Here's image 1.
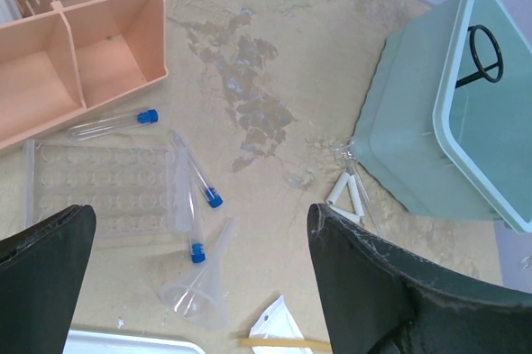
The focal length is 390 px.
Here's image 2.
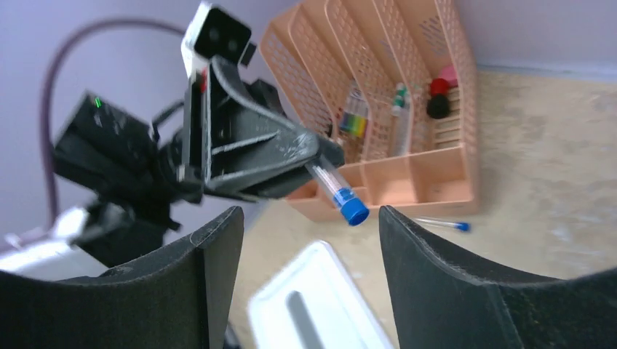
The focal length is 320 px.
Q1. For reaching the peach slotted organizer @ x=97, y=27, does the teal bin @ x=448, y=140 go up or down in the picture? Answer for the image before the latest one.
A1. up

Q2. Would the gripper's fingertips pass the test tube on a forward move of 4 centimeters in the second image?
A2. yes

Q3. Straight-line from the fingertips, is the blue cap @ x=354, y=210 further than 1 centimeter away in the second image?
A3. yes

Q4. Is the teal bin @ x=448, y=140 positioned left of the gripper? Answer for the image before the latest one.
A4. no

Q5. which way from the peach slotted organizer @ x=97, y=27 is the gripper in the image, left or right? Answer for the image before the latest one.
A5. right

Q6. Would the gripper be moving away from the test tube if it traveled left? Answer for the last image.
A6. yes

